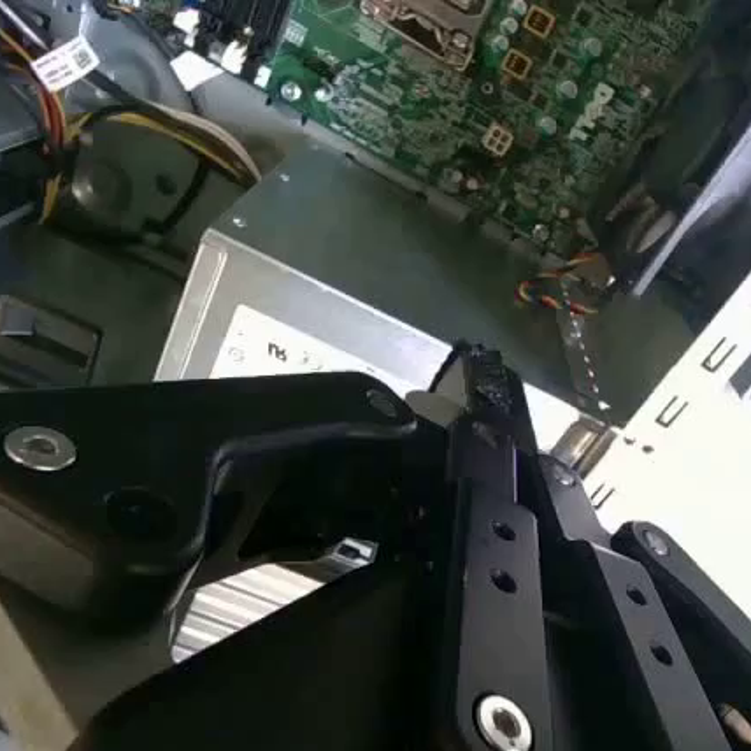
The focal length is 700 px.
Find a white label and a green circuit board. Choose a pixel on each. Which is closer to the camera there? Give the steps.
White label: pixel (74, 60), depth ≈ 28.4 cm
Green circuit board: pixel (518, 132), depth ≈ 31.9 cm
Depths: 28.4 < 31.9
Closer to the camera: white label
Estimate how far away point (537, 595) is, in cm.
8.4
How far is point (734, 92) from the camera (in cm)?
20.8
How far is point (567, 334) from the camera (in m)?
0.282
